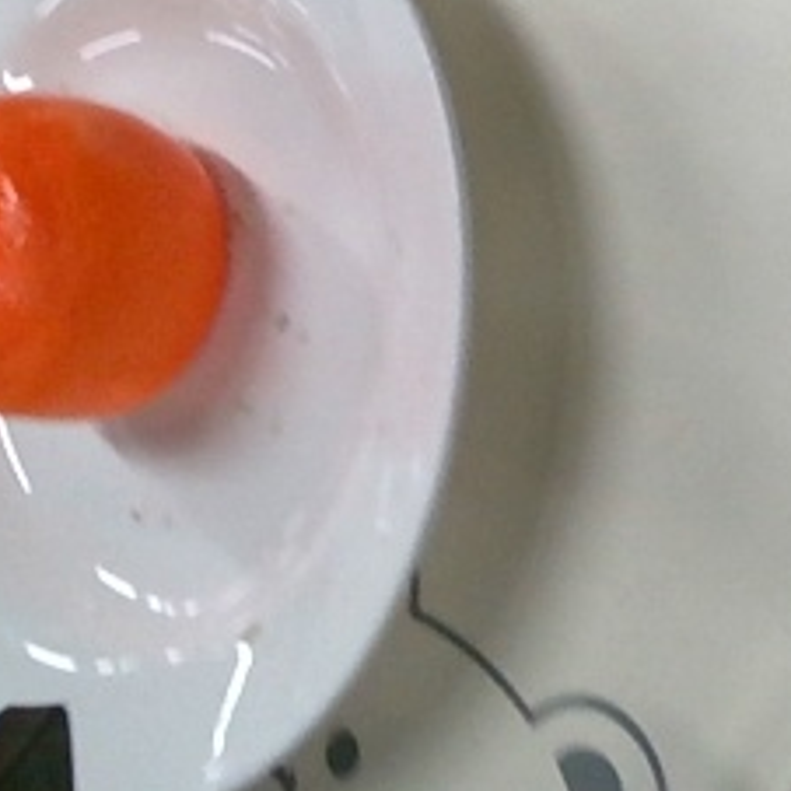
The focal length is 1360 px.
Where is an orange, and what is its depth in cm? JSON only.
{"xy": [54, 239], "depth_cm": 26.4}
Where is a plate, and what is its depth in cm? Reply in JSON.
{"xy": [180, 572], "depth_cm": 30.6}
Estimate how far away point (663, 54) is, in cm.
25.8
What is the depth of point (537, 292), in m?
0.269
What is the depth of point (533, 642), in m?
0.262
